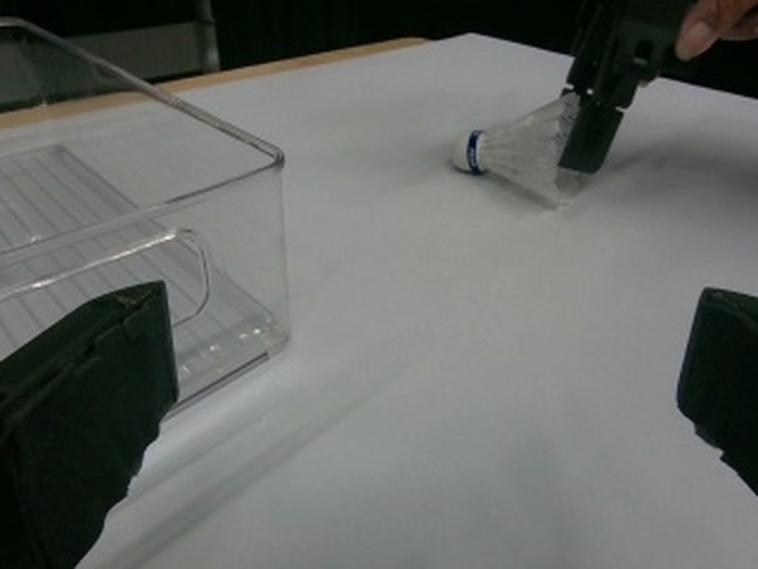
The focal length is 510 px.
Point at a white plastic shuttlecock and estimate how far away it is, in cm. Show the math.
Pixel: (512, 150)
Edge pixels: (511, 121), (541, 198)
Span in pixels = √((541 − 511)² + (198 − 121)²) = 83 px
Actual span ≈ 5.0 cm
Depth = focal length × actual span ÷ span in pixels = 510 × 5.0 ÷ 83 = 30.7 cm
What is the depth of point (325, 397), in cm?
18.3
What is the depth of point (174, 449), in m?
0.163
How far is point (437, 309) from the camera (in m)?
0.224
